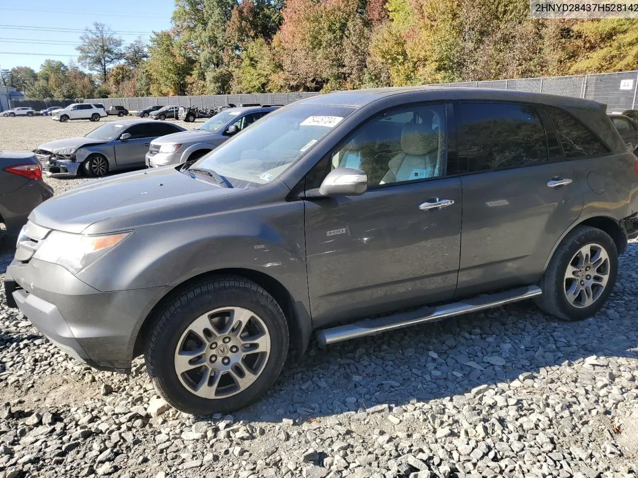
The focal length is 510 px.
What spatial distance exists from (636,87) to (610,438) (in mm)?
19678

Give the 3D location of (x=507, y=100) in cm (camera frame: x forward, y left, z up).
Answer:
(397, -146, 107)

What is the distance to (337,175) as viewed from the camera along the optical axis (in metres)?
3.12

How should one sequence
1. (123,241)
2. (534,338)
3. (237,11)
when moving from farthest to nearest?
(237,11) → (534,338) → (123,241)

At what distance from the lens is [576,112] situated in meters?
4.26

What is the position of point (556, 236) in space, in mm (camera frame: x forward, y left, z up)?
(4081, -1893, 22)

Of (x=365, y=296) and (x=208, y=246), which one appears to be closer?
(x=208, y=246)

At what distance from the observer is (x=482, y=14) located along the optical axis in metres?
31.8

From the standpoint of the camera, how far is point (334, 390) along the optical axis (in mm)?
3420

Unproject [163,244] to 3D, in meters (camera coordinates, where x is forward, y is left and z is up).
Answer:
(2.86, 0.86, -0.03)

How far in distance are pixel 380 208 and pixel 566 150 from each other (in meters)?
1.85

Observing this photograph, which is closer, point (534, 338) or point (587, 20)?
point (534, 338)

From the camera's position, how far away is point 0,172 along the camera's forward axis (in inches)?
250

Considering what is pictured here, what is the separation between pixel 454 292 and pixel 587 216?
139 centimetres

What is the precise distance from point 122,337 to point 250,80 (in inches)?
2406

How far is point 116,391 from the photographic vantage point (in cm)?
343

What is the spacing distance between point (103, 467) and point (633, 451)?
2872 millimetres

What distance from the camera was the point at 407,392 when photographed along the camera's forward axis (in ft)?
11.1

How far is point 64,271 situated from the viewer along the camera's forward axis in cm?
288

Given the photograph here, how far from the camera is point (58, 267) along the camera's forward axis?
291 centimetres

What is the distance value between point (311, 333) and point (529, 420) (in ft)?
4.71

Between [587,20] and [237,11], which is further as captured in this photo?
[237,11]

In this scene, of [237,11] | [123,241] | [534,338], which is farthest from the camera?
[237,11]
